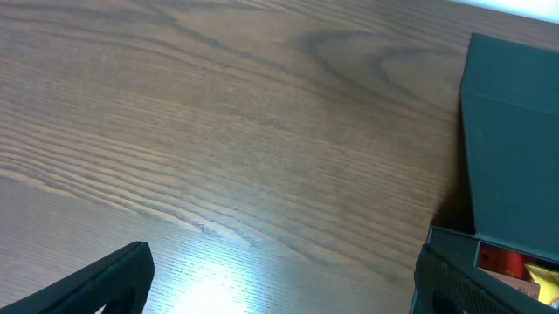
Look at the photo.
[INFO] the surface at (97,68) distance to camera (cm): 36
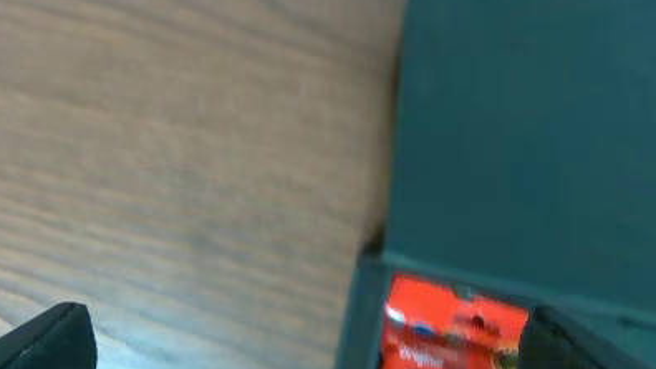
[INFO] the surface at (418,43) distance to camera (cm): 35
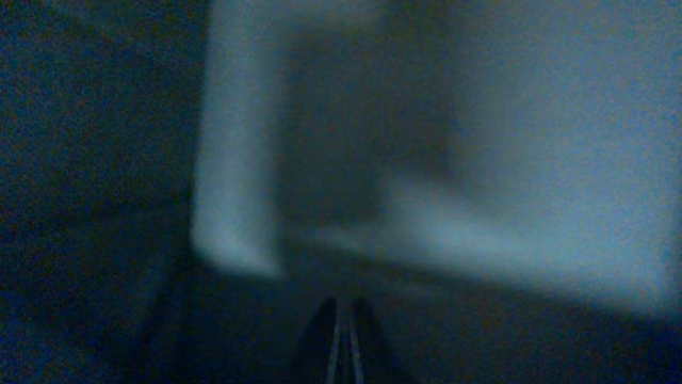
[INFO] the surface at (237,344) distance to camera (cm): 14
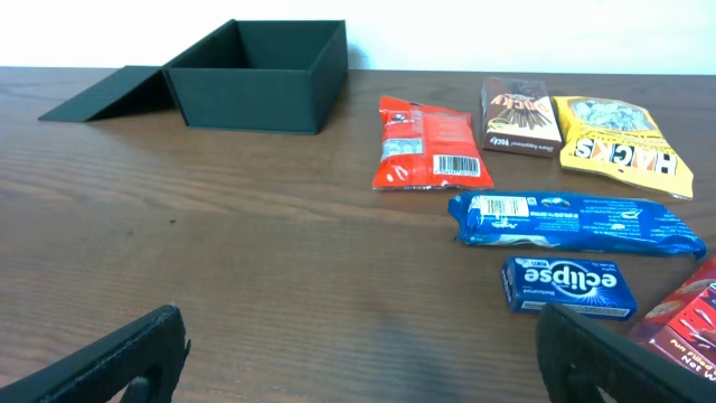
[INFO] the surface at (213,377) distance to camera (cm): 23
